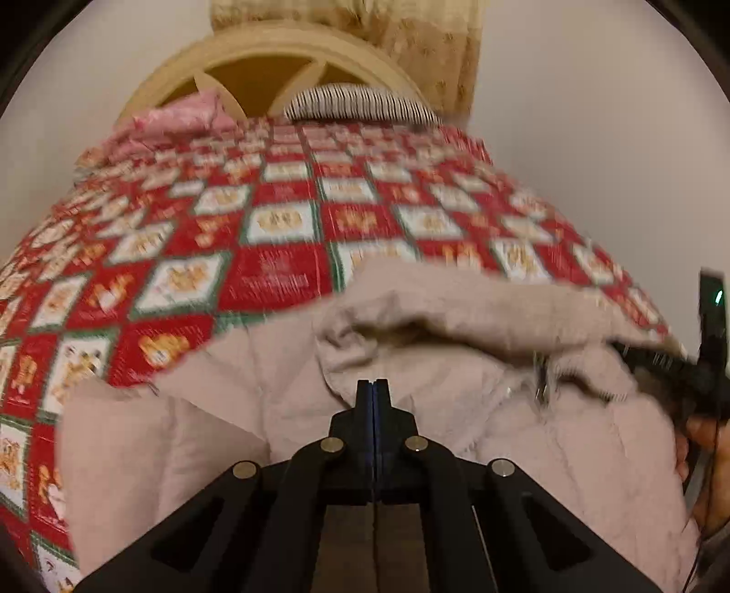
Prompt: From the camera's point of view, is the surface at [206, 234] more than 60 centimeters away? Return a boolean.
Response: False

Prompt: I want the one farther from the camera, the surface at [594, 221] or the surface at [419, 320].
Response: That would be the surface at [594, 221].

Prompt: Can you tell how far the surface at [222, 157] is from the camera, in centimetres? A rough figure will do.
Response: The depth is 48 centimeters.

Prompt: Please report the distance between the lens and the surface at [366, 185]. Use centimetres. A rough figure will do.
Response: Roughly 38 centimeters.

